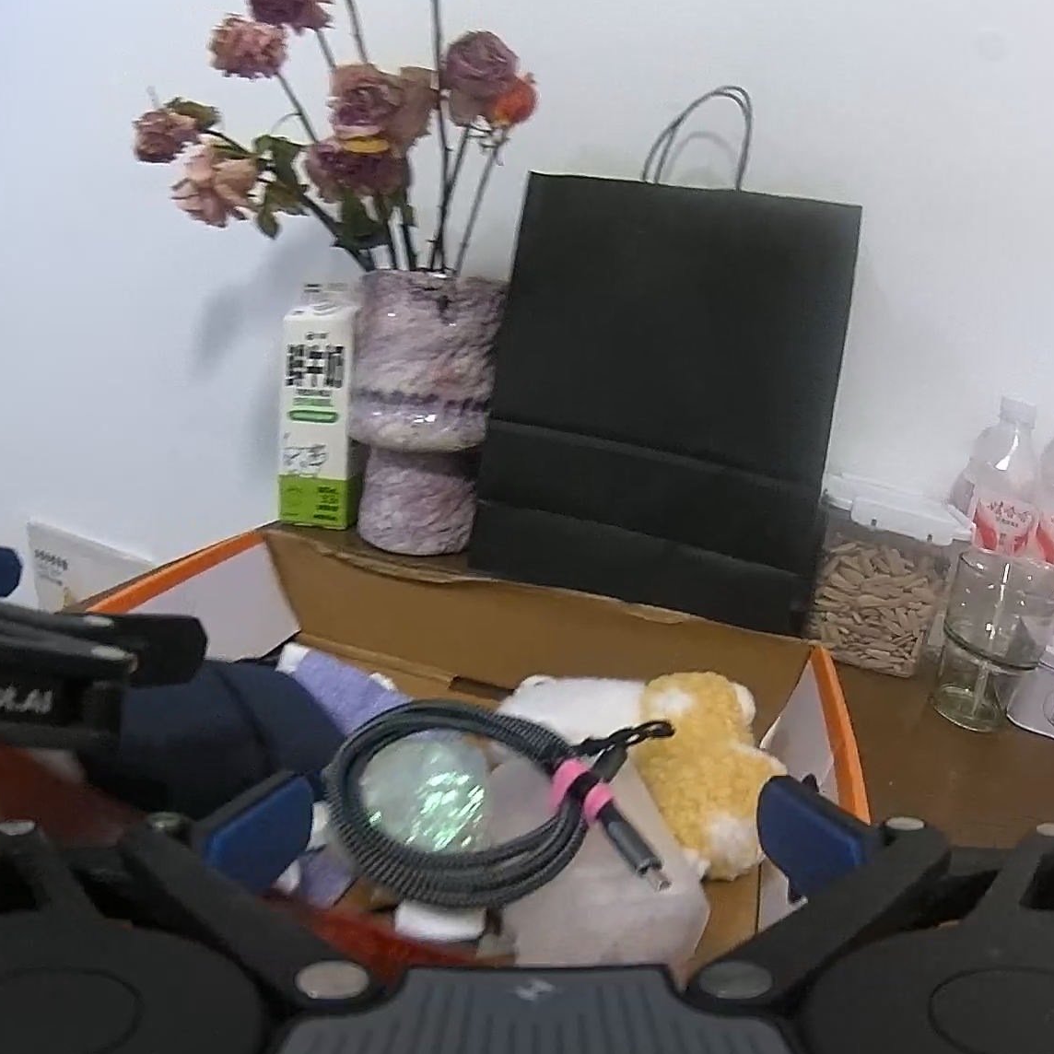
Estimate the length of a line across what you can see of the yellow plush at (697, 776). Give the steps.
True span ≈ 4.6 cm
Endpoints: (653, 799), (756, 747)
Span in the image = sqrt((756 - 653)^2 + (799 - 747)^2) = 115 px
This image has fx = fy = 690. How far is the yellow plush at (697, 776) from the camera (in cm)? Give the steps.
Distance = focal length * true span / span in the image = 690 * 4.6 / 115 = 27.6 cm
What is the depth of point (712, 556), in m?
0.48
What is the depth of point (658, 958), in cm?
19.8
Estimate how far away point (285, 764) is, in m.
0.24
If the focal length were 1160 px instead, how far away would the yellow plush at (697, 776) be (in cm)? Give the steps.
Distance = focal length * true span / span in the image = 1160 * 4.6 / 115 = 46.4 cm
